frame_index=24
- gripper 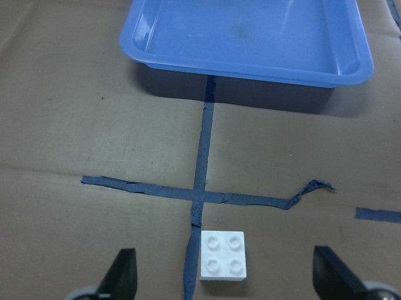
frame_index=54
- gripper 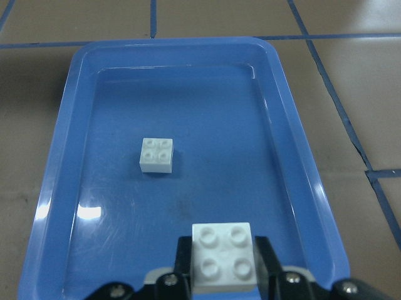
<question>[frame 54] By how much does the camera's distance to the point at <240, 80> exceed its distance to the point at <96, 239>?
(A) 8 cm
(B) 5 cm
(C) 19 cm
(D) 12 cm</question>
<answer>D</answer>
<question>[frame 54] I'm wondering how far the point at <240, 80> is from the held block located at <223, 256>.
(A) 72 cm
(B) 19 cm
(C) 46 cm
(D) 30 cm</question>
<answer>D</answer>
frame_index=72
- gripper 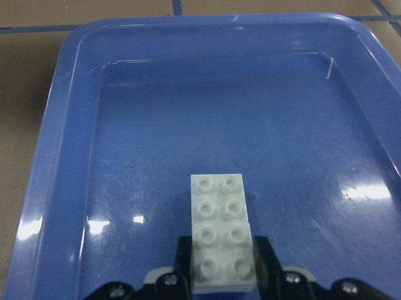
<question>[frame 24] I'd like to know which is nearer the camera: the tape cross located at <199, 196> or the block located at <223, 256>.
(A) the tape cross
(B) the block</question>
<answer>B</answer>
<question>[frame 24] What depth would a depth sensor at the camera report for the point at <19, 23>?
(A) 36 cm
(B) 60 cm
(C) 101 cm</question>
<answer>A</answer>
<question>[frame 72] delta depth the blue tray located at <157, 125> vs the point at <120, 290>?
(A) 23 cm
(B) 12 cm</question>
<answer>B</answer>
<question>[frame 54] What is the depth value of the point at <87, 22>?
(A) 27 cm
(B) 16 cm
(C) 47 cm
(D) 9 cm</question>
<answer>C</answer>
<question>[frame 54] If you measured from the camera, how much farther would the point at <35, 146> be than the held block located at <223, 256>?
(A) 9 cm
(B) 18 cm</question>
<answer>B</answer>
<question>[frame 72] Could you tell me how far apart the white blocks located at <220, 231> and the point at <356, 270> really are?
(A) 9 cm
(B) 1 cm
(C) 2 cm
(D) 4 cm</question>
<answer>A</answer>
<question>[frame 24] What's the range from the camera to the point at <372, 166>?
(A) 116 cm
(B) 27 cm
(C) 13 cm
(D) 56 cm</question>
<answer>B</answer>
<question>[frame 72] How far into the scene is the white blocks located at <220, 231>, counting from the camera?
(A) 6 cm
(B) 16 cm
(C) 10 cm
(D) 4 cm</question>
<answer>B</answer>
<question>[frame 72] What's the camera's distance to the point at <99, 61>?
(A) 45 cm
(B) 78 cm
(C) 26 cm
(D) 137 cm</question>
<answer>C</answer>
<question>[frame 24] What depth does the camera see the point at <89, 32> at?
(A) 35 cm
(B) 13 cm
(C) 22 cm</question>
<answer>A</answer>
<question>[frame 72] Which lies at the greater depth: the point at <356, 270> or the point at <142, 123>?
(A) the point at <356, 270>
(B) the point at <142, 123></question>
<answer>B</answer>
